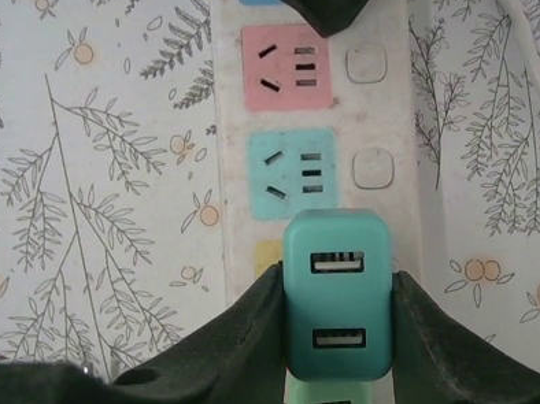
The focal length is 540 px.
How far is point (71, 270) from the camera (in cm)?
23.1
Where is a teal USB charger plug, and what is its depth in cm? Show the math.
Location: (336, 248)
Edges: (337, 210), (337, 380)
Size in pixels = 380 - 210 = 170 px
True size ~ 4.0 cm
Distance = focal length * true size / size in pixels = 540 * 4.0 / 170 = 12.7 cm
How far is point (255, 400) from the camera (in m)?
0.080
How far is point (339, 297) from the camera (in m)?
0.127
